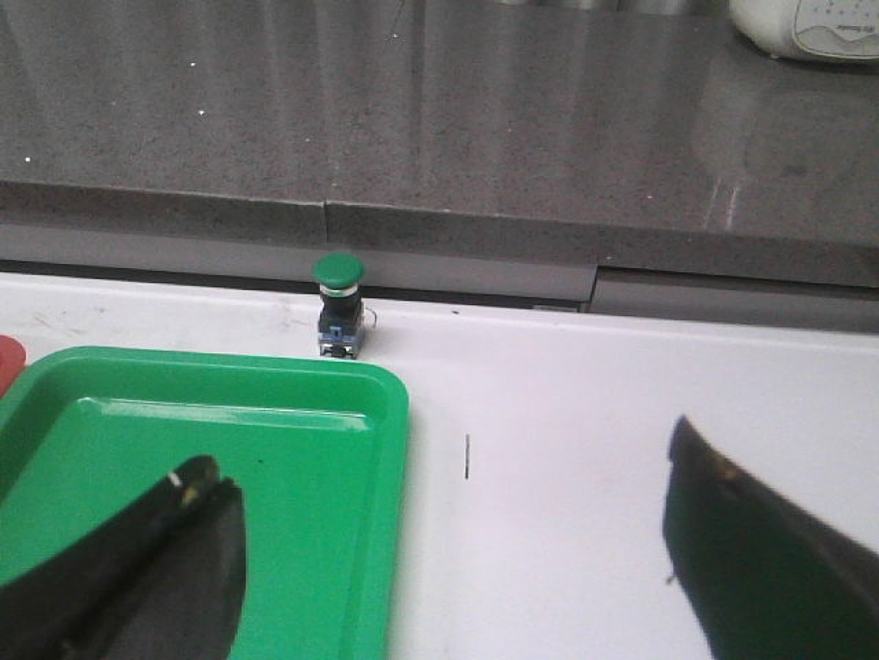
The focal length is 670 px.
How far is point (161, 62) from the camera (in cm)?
73.7
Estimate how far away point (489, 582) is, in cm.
39.0
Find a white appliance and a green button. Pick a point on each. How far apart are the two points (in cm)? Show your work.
White appliance: pixel (834, 30), depth ≈ 80.4 cm
Green button: pixel (337, 271), depth ≈ 49.4 cm
Offset in the image plane ≈ 62.2 cm
Depth offset = 80.4 - 49.4 = 31.0 cm
Total distance = √(offset in the image plane² + depth offset²) = √(62.2² + 31.0²) = 69.5 cm
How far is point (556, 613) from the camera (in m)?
0.378
